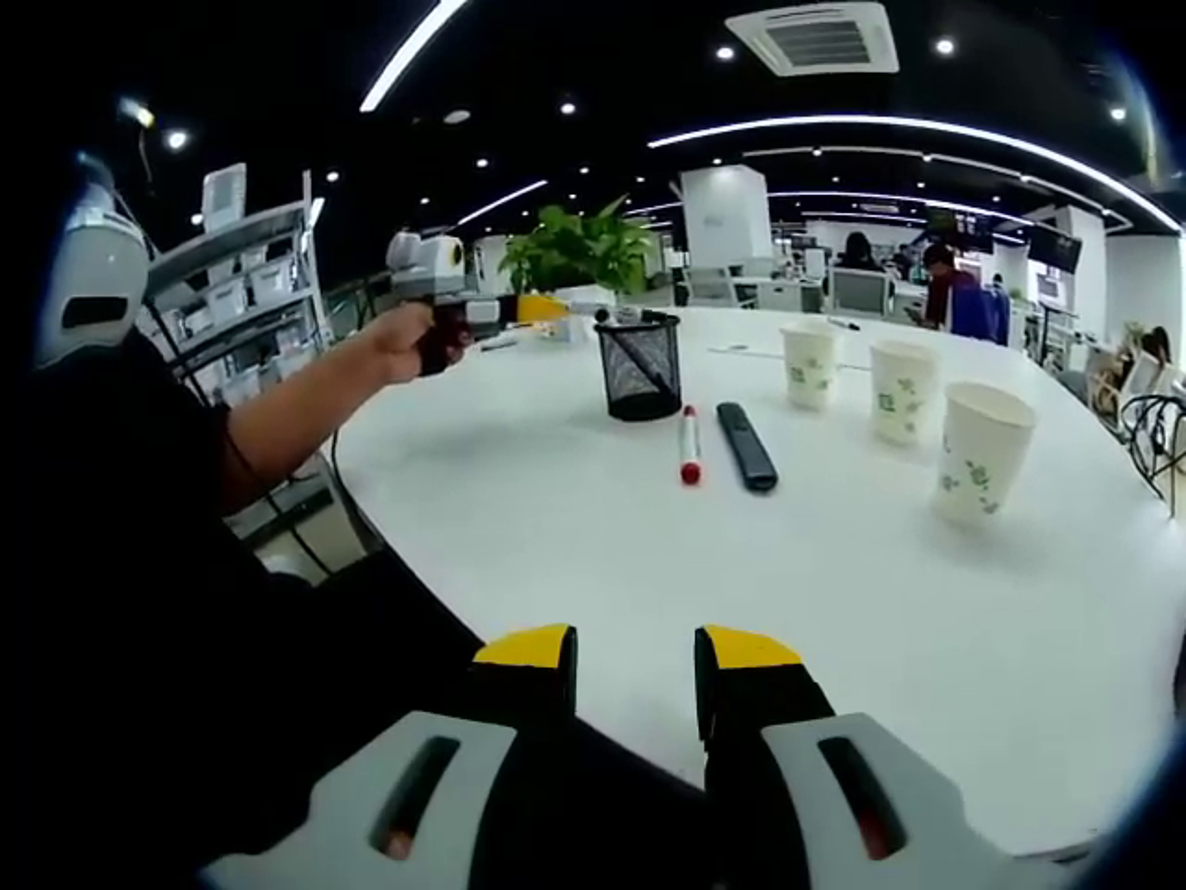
I need the actual distance from the potted plant near (575, 251) to the pen holder near (640, 353), not the on-screen one. [inches]
21.0

Before I do anything, I need to know how wide the pen holder near (640, 353) is. [inches]
2.9

I'm trying to tell which is farther from the camera, the potted plant near (575, 251) or the pen holder near (640, 353).
potted plant

